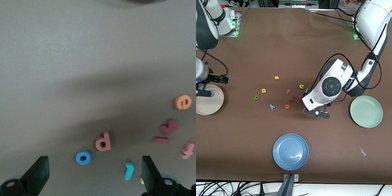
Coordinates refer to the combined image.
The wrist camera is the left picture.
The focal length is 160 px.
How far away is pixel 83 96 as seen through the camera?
26.1 cm

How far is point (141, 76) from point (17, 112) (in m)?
0.210

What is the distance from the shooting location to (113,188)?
0.301 m

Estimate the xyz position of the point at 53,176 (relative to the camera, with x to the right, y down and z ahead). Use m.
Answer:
(-0.081, 0.143, 0.288)

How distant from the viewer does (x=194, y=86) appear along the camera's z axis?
268 mm

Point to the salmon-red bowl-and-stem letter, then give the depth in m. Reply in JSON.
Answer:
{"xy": [103, 141], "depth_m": 0.279}

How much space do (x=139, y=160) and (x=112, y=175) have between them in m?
0.058

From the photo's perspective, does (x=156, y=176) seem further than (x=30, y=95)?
No

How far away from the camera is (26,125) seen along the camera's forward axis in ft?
0.871

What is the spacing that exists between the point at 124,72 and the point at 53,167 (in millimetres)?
209

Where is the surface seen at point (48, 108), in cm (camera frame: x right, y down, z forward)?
(-8.1, 1.8, 26.2)

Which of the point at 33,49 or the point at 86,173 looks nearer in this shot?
the point at 33,49

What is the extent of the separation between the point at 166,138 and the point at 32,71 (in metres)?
0.254

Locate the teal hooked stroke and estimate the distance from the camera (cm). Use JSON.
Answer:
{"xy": [129, 171], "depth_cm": 28.7}

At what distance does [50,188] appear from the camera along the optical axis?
0.292m

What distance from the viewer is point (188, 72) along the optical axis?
0.262 meters

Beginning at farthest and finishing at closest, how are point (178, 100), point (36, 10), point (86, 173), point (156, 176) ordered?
1. point (86, 173)
2. point (178, 100)
3. point (36, 10)
4. point (156, 176)

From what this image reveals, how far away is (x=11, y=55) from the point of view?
0.796ft

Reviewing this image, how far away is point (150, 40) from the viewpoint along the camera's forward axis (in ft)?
0.815
